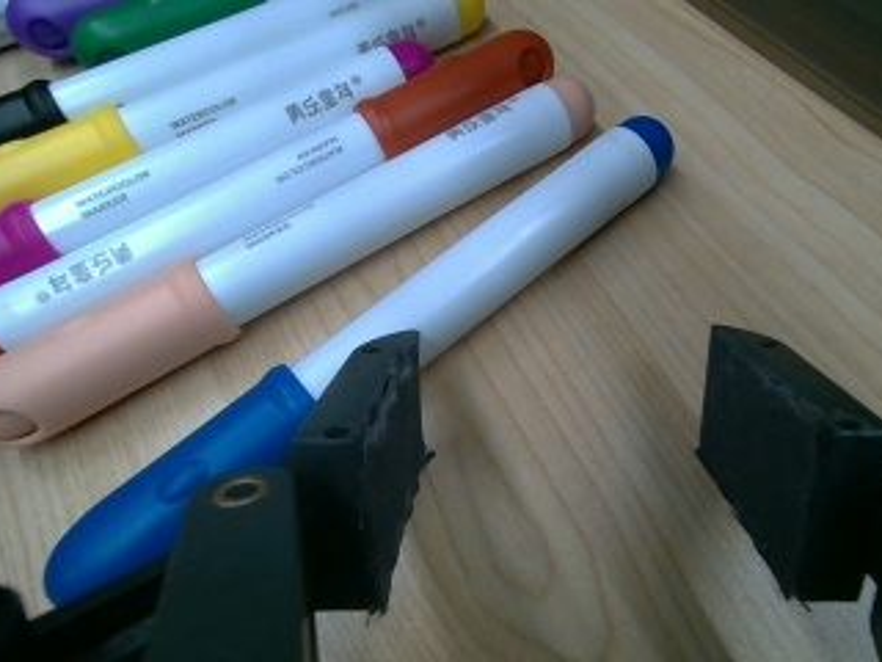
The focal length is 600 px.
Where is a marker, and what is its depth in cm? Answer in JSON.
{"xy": [119, 539], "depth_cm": 8.1}
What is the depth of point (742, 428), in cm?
7.9
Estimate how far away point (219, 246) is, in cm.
11.9
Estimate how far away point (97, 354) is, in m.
0.105
